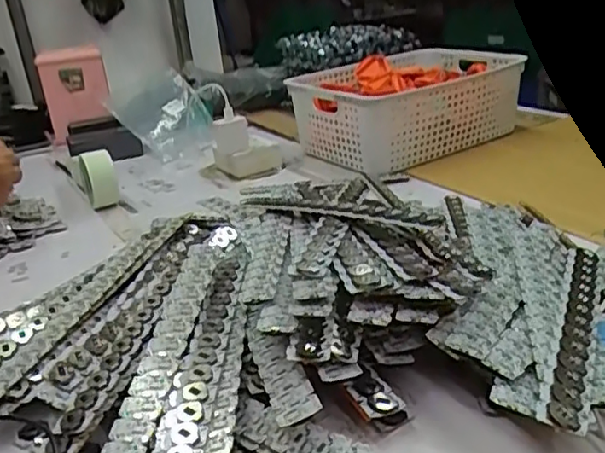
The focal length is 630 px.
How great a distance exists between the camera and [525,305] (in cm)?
48.8

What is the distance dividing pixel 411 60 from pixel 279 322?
80.6 cm

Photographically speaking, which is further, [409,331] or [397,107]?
[397,107]

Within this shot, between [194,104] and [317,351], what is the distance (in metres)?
0.811

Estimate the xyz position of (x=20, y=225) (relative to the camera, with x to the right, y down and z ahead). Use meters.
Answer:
(-0.400, -0.001, 0.888)

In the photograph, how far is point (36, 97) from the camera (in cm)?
147.2

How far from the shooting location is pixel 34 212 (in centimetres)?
92.2

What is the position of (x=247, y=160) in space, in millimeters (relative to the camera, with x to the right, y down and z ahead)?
(-90, -106, 1012)

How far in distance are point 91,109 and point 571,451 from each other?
1239 millimetres

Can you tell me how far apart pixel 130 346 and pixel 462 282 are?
0.258m

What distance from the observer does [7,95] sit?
151.1cm

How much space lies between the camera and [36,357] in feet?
1.669

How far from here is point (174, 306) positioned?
1.699 ft

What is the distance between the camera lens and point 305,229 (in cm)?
59.0

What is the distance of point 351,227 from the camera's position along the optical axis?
22.26 inches

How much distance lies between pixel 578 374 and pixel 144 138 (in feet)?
2.954

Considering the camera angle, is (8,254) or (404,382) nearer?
(404,382)

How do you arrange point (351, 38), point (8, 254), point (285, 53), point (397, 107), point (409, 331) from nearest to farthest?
point (409, 331) → point (8, 254) → point (397, 107) → point (351, 38) → point (285, 53)

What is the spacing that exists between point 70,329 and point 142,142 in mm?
646

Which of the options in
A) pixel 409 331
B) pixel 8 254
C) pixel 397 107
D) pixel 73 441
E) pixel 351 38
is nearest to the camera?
pixel 73 441

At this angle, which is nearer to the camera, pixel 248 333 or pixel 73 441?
pixel 73 441

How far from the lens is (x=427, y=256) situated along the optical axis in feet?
1.617

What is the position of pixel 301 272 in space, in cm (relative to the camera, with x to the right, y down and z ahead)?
(-0.1, 3.5, 48.2)
